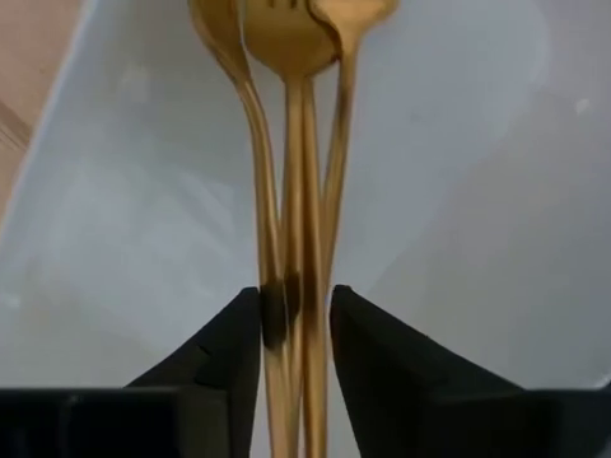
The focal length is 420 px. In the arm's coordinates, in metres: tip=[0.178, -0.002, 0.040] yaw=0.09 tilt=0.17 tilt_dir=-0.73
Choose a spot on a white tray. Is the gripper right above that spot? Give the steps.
White tray: at (505, 246)
Spot straight below the gripper: (296, 285)
Error right in the picture ≈ 0.104 m
Error up in the picture ≈ -0.023 m (measured parallel to the ground, though from here the point appears above the landing spot)
Picture right, in the arm's axes = (cos(yaw), sin(yaw)) = (cos(0.09), sin(0.09)) = (0.996, 0.090)
Picture up, in the arm's axes = (-sin(yaw), cos(yaw)) = (-0.090, 0.996)
Move = error right × picture right + error up × picture up = 0.104 × (0.996, 0.090) + (-0.023) × (-0.090, 0.996) = (0.106, -0.014) m
Target = tip + move = (0.178, -0.002) + (0.106, -0.014) = (0.284, -0.016) m
Length of the move = √(0.106² + (-0.014)²) = 0.107 m
Lined up (within 0.02 m)? 0.107 ≥ 0.02, so no
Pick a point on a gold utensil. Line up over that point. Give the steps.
Gold utensil: at (290, 43)
Spot straight below the gripper: (296, 285)
Error right in the picture ≈ -0.001 m
Error up in the picture ≈ 0.060 m
Picture right, in the arm's axes = (cos(yaw), sin(yaw)) = (cos(0.09), sin(0.09)) = (0.996, 0.090)
Picture up, in the arm's axes = (-sin(yaw), cos(yaw)) = (-0.090, 0.996)
Move = error right × picture right + error up × picture up = -0.001 × (0.996, 0.090) + 0.060 × (-0.090, 0.996) = (-0.006, 0.060) m
Target = tip + move = (0.178, -0.002) + (-0.006, 0.060) = (0.172, 0.058) m
Length of the move = √((-0.006)² + 0.060²) = 0.060 m
Lined up before the move (within 0.02 m)? 0.060 ≥ 0.02, so no
